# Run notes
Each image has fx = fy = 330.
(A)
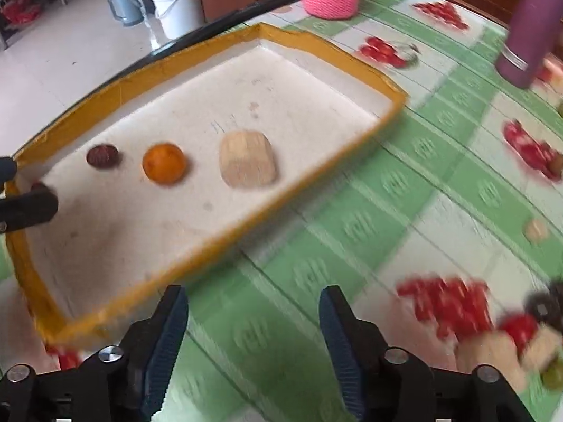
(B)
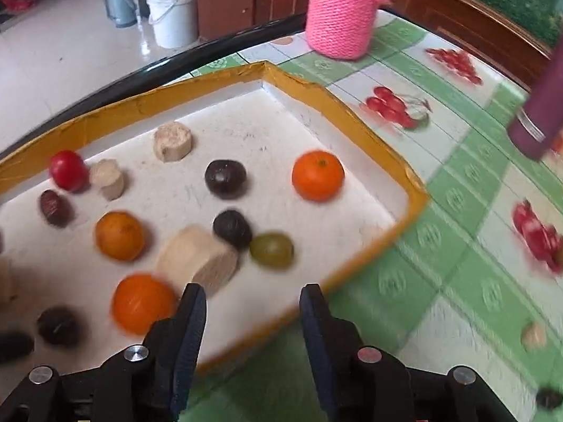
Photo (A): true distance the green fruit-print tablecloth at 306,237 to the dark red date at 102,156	7 inches
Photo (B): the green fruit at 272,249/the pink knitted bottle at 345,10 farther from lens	The pink knitted bottle
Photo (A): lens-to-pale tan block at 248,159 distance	8 inches
